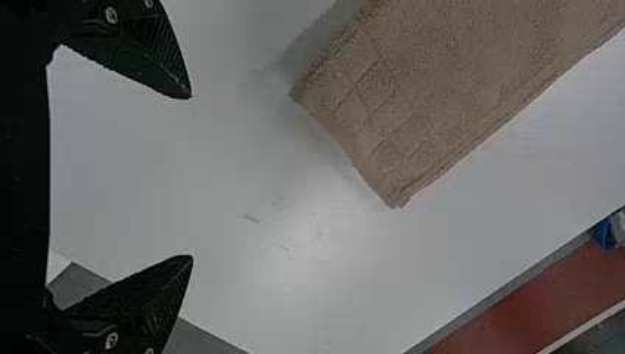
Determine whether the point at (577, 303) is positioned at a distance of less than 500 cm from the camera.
yes
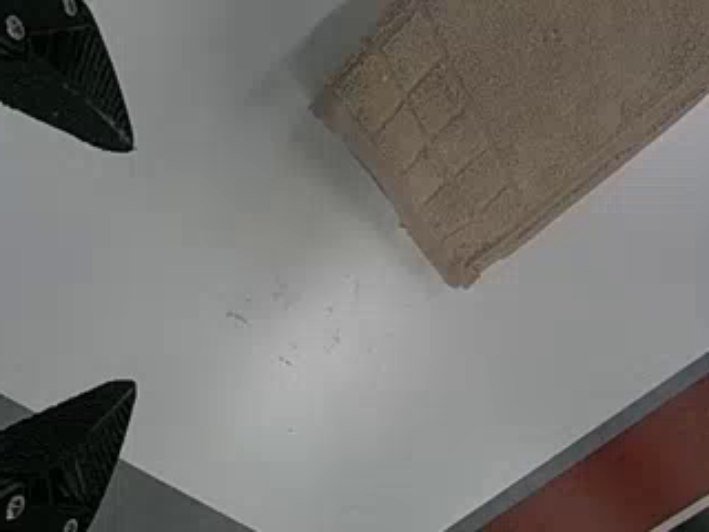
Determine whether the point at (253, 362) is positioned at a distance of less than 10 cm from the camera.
no
